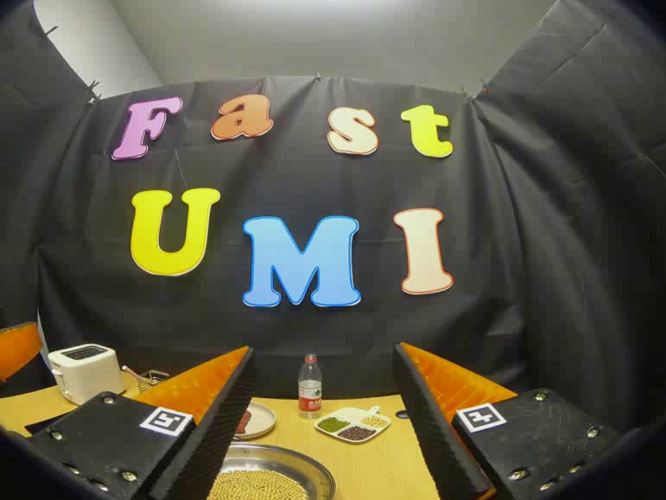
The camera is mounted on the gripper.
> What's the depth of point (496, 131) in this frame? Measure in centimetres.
Maybe 94.4 centimetres.
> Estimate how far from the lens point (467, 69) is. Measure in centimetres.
Estimated at 179.3 centimetres.
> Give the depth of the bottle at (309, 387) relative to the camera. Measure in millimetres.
615 millimetres.
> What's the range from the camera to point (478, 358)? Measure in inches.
Roughly 28.9 inches from the viewpoint.
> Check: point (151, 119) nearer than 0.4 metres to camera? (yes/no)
no
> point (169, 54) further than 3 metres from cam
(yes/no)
no
